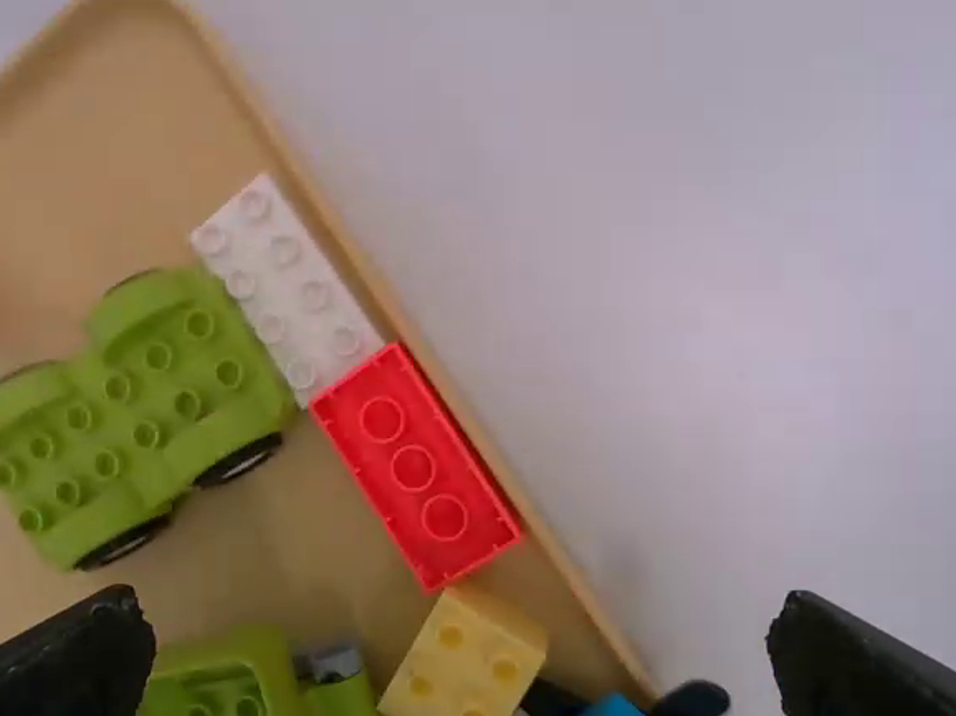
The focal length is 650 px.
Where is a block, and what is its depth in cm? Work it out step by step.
Position in the image: (253, 243)
Opposite edges: (226, 203), (342, 374)
Size in pixels = sqrt((342 - 226)**2 + (374 - 203)**2) = 207 px
Actual size ~ 6.3 cm
Distance = focal length * actual size / size in pixels = 650 * 6.3 / 207 = 19.8 cm
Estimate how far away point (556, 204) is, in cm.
18.6
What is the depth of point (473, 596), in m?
0.18
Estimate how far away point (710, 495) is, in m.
0.18
